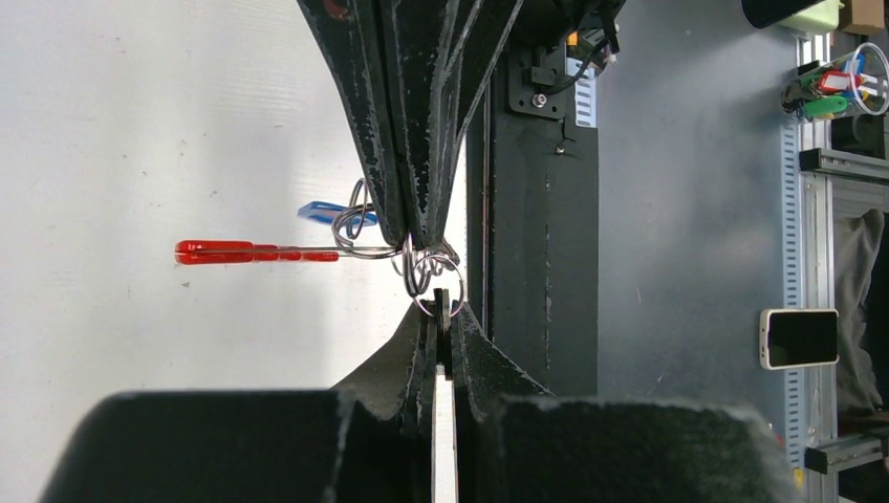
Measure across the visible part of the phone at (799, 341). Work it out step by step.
True size ≈ 7.9 cm
Opposite edges: (799, 309), (799, 367)
Apparent size = 367 − 309 = 58 px
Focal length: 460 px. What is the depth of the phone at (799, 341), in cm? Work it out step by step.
Distance = focal length × true size / apparent size = 460 × 7.9 / 58 = 62.7 cm
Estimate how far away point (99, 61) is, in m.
0.319
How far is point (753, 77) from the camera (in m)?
0.612
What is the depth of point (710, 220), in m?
0.570
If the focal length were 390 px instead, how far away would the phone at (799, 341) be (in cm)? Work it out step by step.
Distance = focal length × true size / apparent size = 390 × 7.9 / 58 = 53.1 cm
